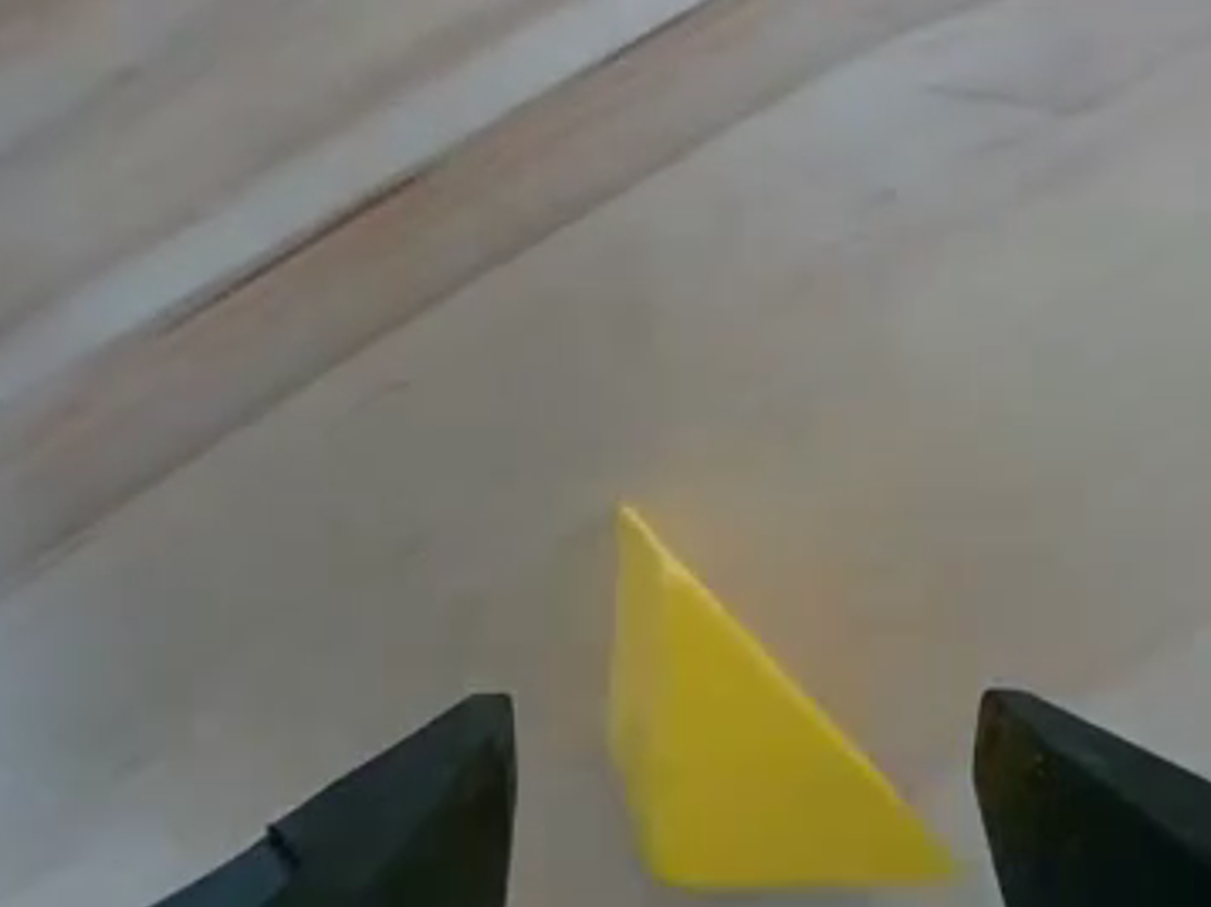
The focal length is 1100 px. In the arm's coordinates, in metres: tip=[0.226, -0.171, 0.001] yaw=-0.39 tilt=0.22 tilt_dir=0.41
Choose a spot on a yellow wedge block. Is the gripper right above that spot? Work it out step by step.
Yellow wedge block: at (739, 753)
Spot straight below the gripper: (762, 749)
Error right in the image ≈ -0.005 m
Error up in the image ≈ 0.003 m
Image right, in the arm's axes = (cos(yaw), sin(yaw)) = (cos(-0.39), sin(-0.39)) = (0.925, -0.380)
Image up, in the arm's axes = (-sin(yaw), cos(yaw)) = (0.380, 0.925)
Move = error right × image right + error up × image up = -0.005 × (0.925, -0.380) + 0.003 × (0.380, 0.925) = (-0.003, 0.005) m
New position = tip + move = (0.226, -0.171) + (-0.003, 0.005) = (0.223, -0.166) m
Distance to move = √((-0.003)² + 0.005²) = 0.006 m
Lined up (within 0.02 m)? 0.006 < 0.02, so yes
